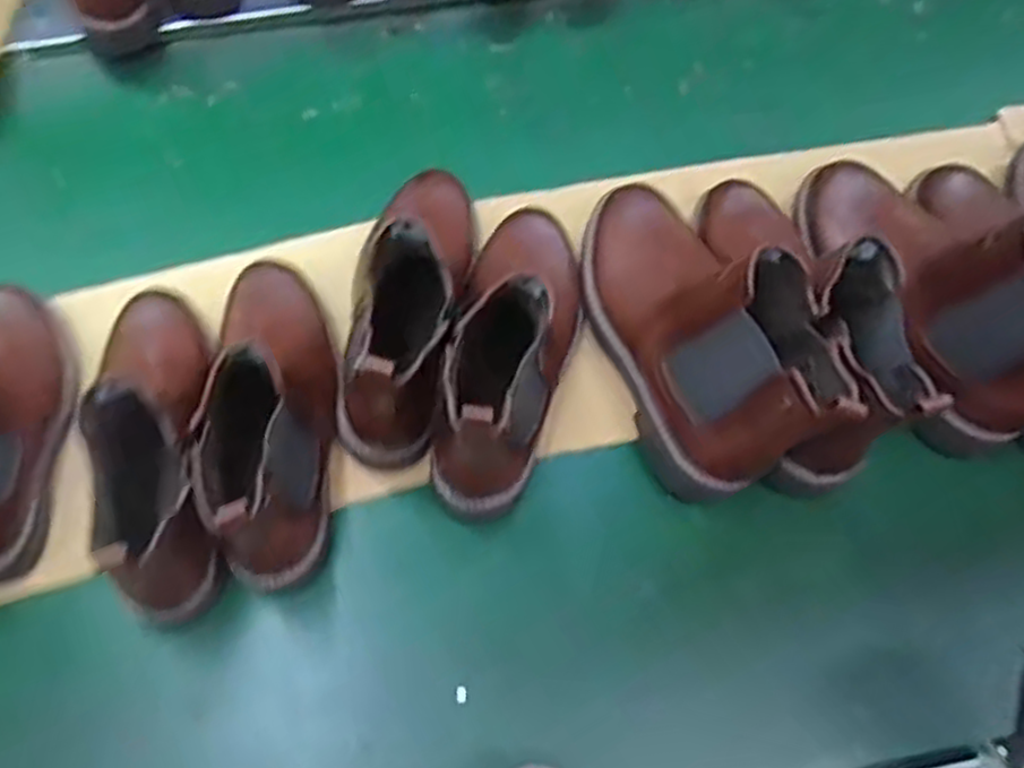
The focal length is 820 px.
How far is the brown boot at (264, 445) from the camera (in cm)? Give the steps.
Opposite edges: (274, 262), (256, 590)
True span ≈ 23.7 cm
Span in pixels = √((274 − 256)² + (590 − 262)²) = 328 px
Depth = focal length × true span / span in pixels = 820 × 23.7 / 328 = 59.2 cm
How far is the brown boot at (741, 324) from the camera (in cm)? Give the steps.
Opposite edges: (628, 184), (756, 482)
True span ≈ 24.0 cm
Span in pixels = √((756 − 628)² + (482 − 184)²) = 324 px
Depth = focal length × true span / span in pixels = 820 × 24.0 / 324 = 60.7 cm
